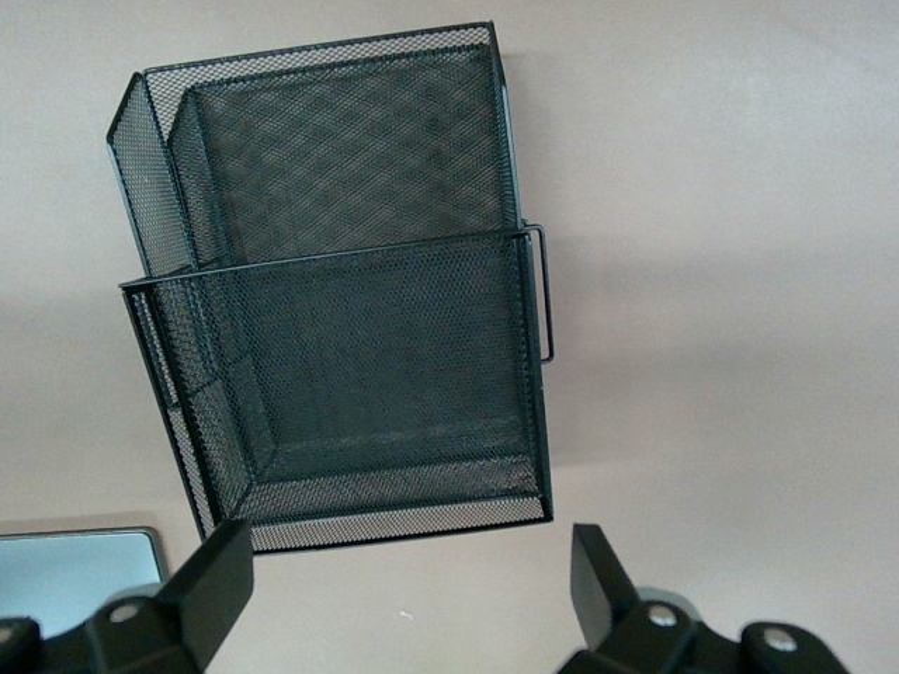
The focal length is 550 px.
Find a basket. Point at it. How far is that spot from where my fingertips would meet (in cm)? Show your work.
Where the fingertips would meet: at (417, 537), depth ≈ 16.4 cm
Basket: at (335, 316), depth ≈ 47.7 cm
Ahead = object depth − fingertip depth = 47.7 − 16.4 = 31.3 cm
Right of the fingertips ≈ -9.3 cm
Down from the fingertips ≈ -8.0 cm
Distance = √(ahead² + right² + down²) = √(31.3² + (-9.3)² + (-8.0)²) = 33.6 cm
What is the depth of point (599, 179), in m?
0.453
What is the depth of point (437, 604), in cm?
57.1
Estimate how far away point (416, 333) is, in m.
0.481
